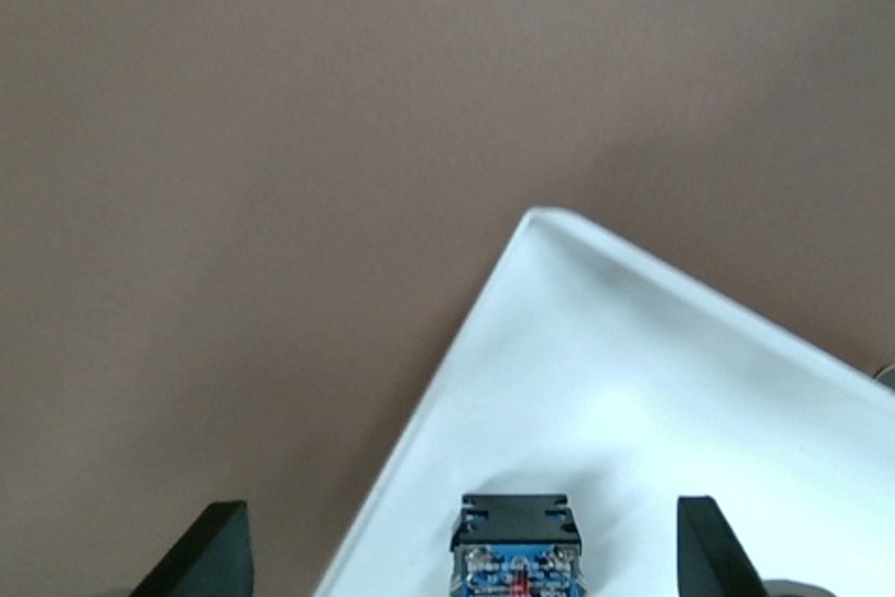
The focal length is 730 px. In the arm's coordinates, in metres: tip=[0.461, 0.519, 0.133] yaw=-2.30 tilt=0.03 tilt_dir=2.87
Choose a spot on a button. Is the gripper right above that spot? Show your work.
Button: at (511, 592)
Going straight down, the gripper lands at: (472, 398)
Error right in the picture ≈ 0.012 m
Error up in the picture ≈ -0.050 m
Picture right, in the arm's axes = (cos(yaw), sin(yaw)) = (cos(-2.30), sin(-2.30)) = (-0.666, -0.746)
Picture up, in the arm's axes = (-sin(yaw), cos(yaw)) = (0.746, -0.666)
Move = error right * picture right + error up * picture up = 0.012 * (-0.666, -0.746) + (-0.050) * (0.746, -0.666) = (-0.045, 0.024) m
Goal = tip + move = (0.461, 0.519) + (-0.045, 0.024) = (0.416, 0.543) m
Length of the move = sqrt((-0.045)^2 + 0.024^2) = 0.051 m
Lined up (within 0.02 m)? 0.051 >= 0.02, so no
